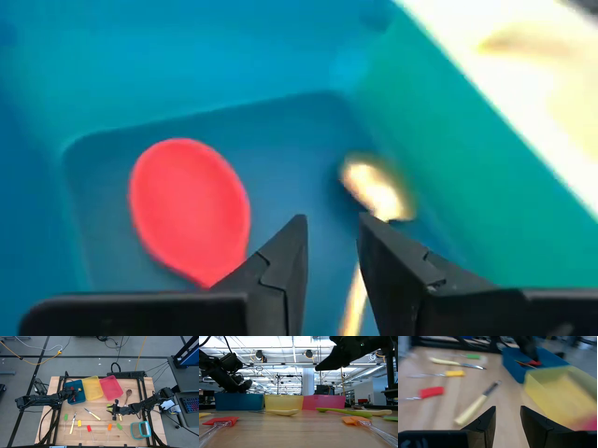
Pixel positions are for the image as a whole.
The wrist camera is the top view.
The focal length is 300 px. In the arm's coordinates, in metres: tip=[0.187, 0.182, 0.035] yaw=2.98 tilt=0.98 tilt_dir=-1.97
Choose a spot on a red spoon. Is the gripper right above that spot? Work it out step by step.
Red spoon: pixel (189, 219)
Going straight down, the gripper lands at: (290, 260)
Gap right in the image ~ -0.048 m
Gap up in the image ~ 0.011 m
Image right, in the arm's axes = (cos(yaw), sin(yaw)) = (cos(2.98), sin(2.98)) = (-0.987, 0.161)
Image up, in the arm's axes = (-sin(yaw), cos(yaw)) = (-0.161, -0.987)
Move = gap right * image right + gap up * image up = -0.048 * (-0.987, 0.161) + 0.011 * (-0.161, -0.987) = (0.046, -0.019) m
Goal = tip + move = (0.187, 0.182) + (0.046, -0.019) = (0.233, 0.163) m
Distance to move = sqrt(0.046**2 + (-0.019)**2) = 0.050 m
Lined up (within 0.02 m)? 0.050 >= 0.02, so no
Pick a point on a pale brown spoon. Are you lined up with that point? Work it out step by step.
Pale brown spoon: pixel (376, 189)
Going straight down, the gripper lands at: (290, 260)
Gap right in the image ~ 0.039 m
Gap up in the image ~ 0.035 m
Image right, in the arm's axes = (cos(yaw), sin(yaw)) = (cos(2.98), sin(2.98)) = (-0.987, 0.161)
Image up, in the arm's axes = (-sin(yaw), cos(yaw)) = (-0.161, -0.987)
Move = gap right * image right + gap up * image up = 0.039 * (-0.987, 0.161) + 0.035 * (-0.161, -0.987) = (-0.044, -0.028) m
Goal = tip + move = (0.187, 0.182) + (-0.044, -0.028) = (0.143, 0.154) m
Distance to move = sqrt((-0.044)**2 + (-0.028)**2) = 0.052 m
Lined up (within 0.02 m)? 0.052 >= 0.02, so no
